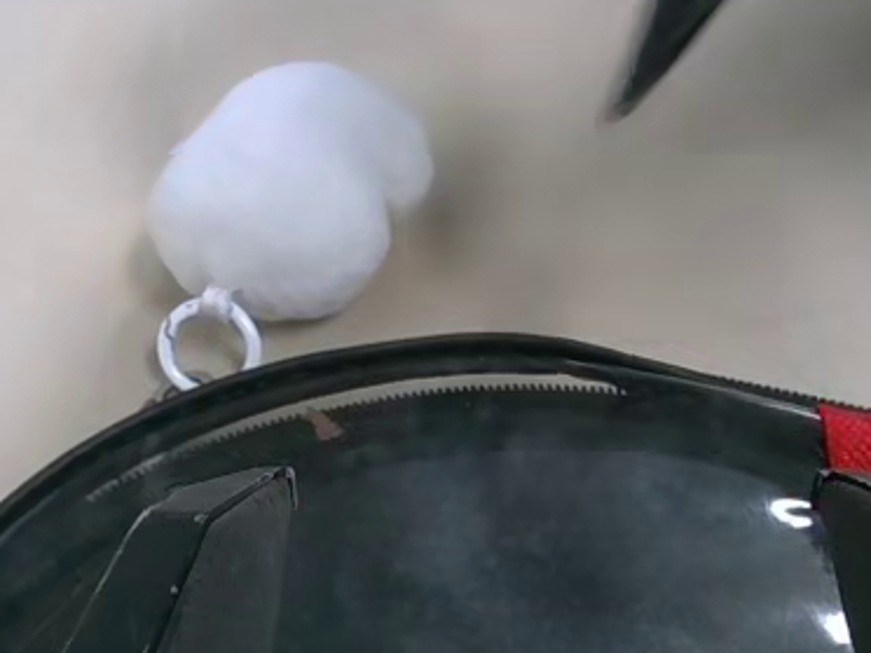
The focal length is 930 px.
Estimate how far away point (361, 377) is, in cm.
15.9
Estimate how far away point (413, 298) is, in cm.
19.4
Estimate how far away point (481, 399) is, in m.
0.160
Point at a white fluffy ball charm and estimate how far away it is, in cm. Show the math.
Pixel: (277, 200)
Opposite edges: (181, 143), (348, 300)
Apparent size = √((348 − 181)² + (300 − 143)²) = 229 px
Real size ≈ 4.7 cm
Depth = focal length × real size ÷ apparent size = 930 × 4.7 ÷ 229 = 19.1 cm
